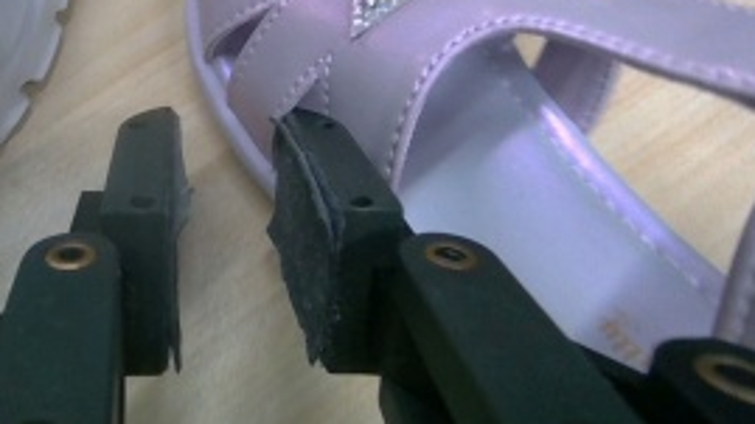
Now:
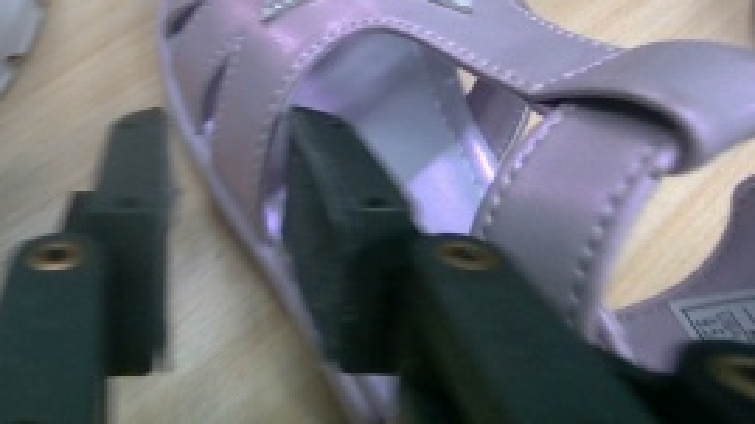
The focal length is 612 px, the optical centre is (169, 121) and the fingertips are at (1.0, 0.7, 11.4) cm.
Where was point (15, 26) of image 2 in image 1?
[33, 48]
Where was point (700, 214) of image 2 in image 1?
out of view
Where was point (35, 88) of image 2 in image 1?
[57, 115]
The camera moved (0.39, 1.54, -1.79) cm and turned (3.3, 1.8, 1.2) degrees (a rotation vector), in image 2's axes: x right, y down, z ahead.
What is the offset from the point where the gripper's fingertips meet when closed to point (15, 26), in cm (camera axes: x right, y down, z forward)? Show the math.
Match in image 1: (33, 48)
Lens distortion: small
With the camera's turn undone = (33, 48) rotated by (-3.3, -1.8, -1.2) degrees = (12, 86)
Disparity in y = 86 - 26 = 60 px
Pixels from centre = 86 - 121 = -35 px
Depth = (focal length · move down - pixels from centre · move ahead) / disparity = (612 · 1.54 - (-35) · (-1.79)) / 60 = (942.48 - 62.65) / 60 = 879.83 / 60 = 14.7 cm
Right of the camera = (x - centre x) · depth / focal length = (15 - 169) · 14.7 / 612 = -3.7 cm
Down from the camera = (y - centre y) · depth / focal length = (26 - 121) · 14.7 / 612 = -2.3 cm
Offset = (right, down, depth) - fingertips = (-3.7, -2.3, 14.7) - (1.0, 0.7, 11.4) = (-4.7, -3.0, 3.3) cm
Would closing now pinch that exact spot? no
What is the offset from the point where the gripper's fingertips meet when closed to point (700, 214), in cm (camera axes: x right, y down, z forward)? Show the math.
Match in image 1: out of view, so can't triangulate
Depth by eye ≈ 14.4 cm
Right of the camera ≈ 12.7 cm
Down from the camera ≈ 2.2 cm
Offset = (right, down, depth) - fingertips = (12.7, 2.2, 14.4) - (1.0, 0.7, 11.4) = (11.7, 1.5, 3.0) cm
Would closing now pinch that exact spot? no
